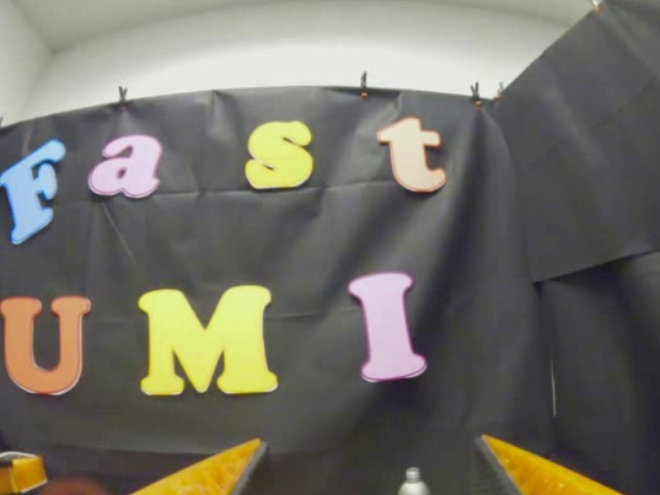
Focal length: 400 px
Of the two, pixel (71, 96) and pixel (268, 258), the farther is pixel (71, 96).
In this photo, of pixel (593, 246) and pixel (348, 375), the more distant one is pixel (348, 375).
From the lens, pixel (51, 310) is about ninety-two centimetres away.
